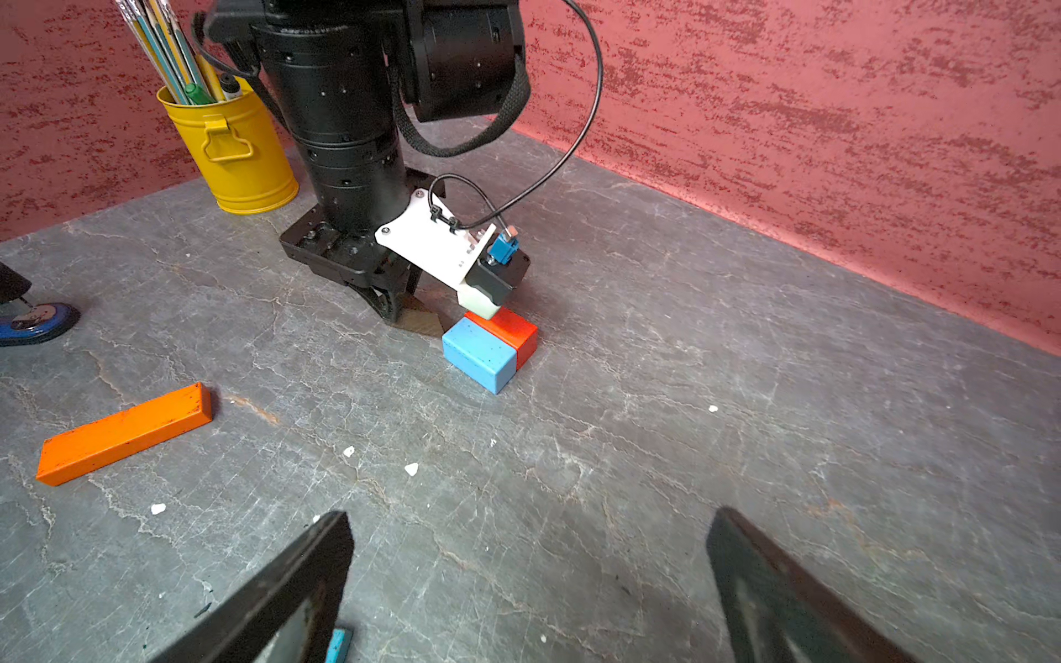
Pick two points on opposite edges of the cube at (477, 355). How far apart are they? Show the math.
Physical span ≈ 3.7 cm
Endpoints: (465, 373), (493, 335)
Span in pixels = sqrt((493 - 465)^2 + (373 - 335)^2) = 47 px
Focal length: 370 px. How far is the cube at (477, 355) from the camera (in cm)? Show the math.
Distance = focal length * physical span / span in pixels = 370 * 3.7 / 47 = 29.1 cm
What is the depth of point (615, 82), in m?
0.524
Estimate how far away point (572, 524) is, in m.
0.246
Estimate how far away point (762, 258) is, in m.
0.442
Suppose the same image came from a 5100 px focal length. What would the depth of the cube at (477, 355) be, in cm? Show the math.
Distance = focal length * physical span / span in pixels = 5100 * 3.7 / 47 = 401.5 cm
